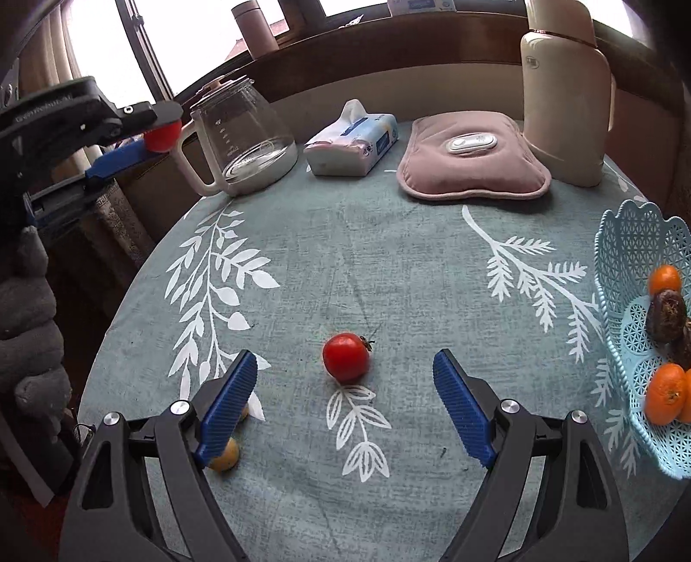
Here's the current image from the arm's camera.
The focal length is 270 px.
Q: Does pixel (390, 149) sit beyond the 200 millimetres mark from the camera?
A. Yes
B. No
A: A
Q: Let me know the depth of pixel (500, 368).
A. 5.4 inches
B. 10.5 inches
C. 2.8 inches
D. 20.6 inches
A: A
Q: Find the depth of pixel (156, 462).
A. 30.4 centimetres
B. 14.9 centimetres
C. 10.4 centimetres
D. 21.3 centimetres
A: B
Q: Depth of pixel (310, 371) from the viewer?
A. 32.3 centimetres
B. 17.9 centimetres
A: B
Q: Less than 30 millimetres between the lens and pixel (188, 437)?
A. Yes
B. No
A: B
